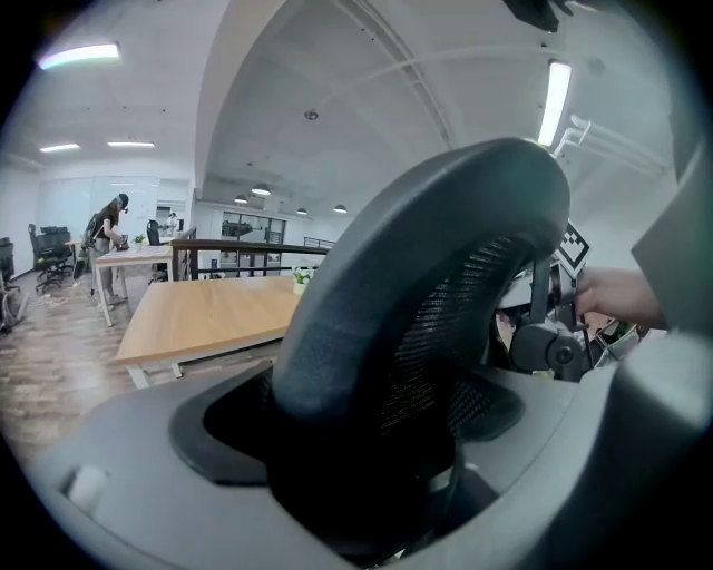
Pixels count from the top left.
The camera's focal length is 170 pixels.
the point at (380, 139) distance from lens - 302 centimetres
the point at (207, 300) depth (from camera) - 71 centimetres
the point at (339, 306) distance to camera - 7 centimetres
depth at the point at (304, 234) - 693 centimetres
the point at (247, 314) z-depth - 69 centimetres
